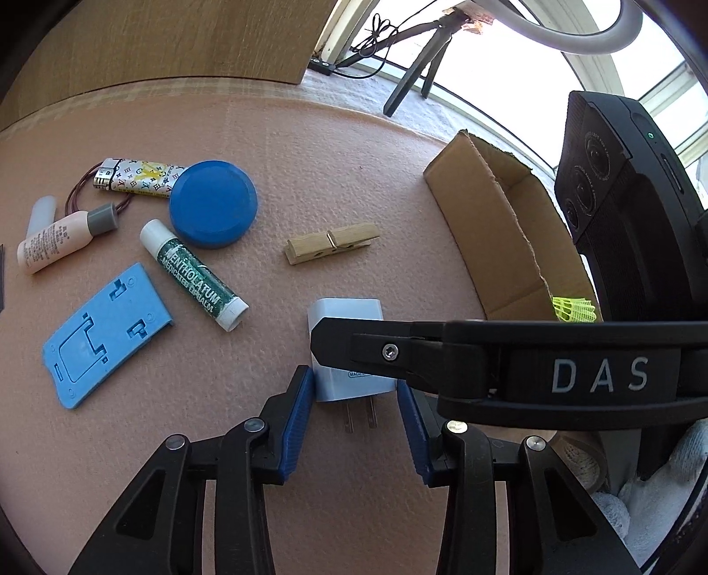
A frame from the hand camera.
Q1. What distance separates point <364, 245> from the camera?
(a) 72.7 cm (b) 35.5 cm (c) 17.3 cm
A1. c

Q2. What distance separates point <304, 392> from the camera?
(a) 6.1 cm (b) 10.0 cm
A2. b

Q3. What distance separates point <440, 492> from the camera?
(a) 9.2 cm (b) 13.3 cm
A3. b

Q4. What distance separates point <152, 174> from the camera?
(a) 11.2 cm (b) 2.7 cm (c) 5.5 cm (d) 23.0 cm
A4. a

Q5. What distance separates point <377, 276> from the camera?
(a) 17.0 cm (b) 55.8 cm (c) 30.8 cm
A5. a

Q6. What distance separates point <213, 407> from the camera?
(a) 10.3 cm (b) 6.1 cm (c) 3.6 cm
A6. a

